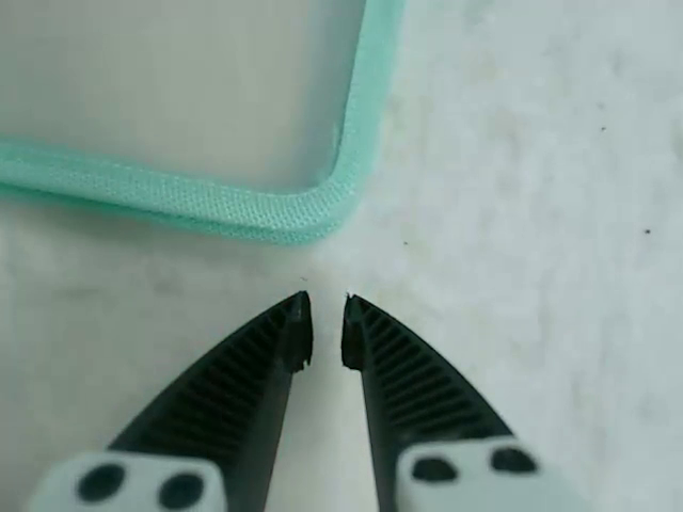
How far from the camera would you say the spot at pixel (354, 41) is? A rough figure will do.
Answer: 18 centimeters.
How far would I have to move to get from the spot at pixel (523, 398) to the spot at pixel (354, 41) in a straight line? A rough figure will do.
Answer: 15 centimeters.
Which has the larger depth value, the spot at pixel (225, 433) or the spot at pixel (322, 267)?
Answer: The spot at pixel (322, 267).
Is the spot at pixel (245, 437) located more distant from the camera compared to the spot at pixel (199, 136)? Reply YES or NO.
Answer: NO.
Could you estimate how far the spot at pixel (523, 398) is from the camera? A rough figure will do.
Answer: 18 centimeters.
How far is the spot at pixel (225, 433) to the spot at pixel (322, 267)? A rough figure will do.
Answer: 9 centimeters.
